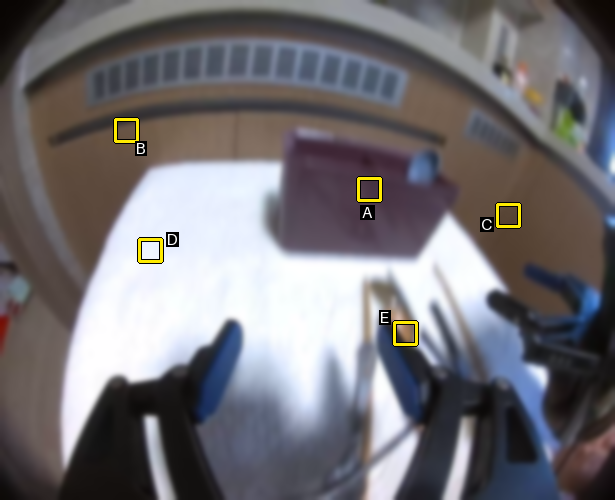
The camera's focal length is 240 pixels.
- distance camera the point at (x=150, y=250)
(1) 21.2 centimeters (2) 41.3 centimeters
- 1
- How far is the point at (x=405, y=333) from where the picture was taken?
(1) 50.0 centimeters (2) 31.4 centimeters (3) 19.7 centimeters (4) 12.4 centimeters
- 3
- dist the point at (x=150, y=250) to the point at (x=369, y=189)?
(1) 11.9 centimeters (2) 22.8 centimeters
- 2
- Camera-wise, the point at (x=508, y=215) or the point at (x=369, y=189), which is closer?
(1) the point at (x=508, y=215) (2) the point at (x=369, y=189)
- 2
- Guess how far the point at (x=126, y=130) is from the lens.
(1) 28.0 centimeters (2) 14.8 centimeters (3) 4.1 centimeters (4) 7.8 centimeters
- 1
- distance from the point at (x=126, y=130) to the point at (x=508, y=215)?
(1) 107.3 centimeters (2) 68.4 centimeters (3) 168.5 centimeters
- 1
